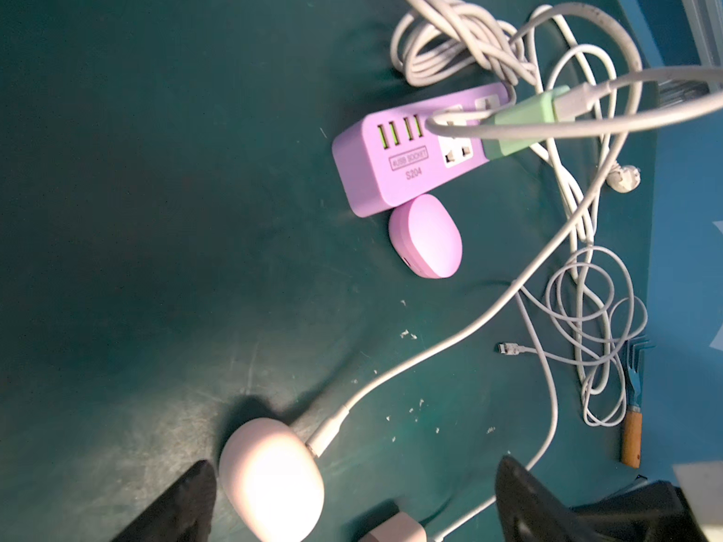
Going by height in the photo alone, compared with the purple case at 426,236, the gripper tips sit lower.
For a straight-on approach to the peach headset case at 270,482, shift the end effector 1.5 inches to the left and 2.0 inches down.
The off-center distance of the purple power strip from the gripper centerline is 0.8 inches to the right.
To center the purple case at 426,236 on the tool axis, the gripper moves 1.9 inches to the right and 0.9 inches up.
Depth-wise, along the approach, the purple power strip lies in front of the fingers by 4.9 inches.
